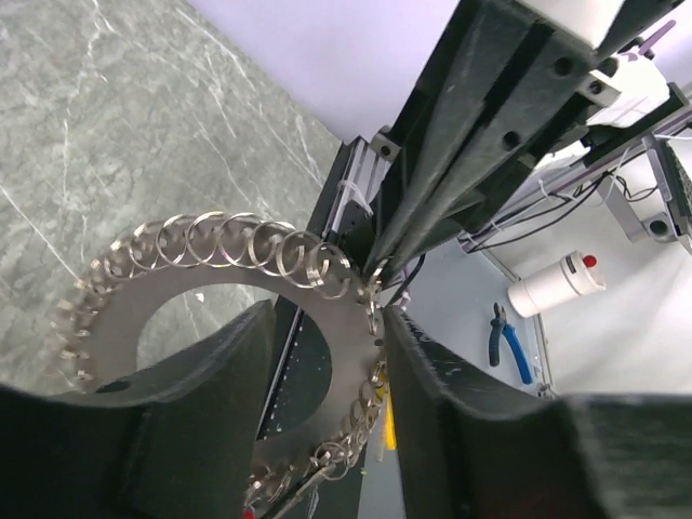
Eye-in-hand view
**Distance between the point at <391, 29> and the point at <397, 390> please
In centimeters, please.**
66.3 cm

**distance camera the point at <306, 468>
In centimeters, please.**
It's roughly 19.3 cm from the lens.

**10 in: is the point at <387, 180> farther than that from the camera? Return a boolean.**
False

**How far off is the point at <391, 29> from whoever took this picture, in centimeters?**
64.6 cm, roughly.

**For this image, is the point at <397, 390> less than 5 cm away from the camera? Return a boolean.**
False

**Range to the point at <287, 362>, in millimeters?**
Roughly 430 mm.

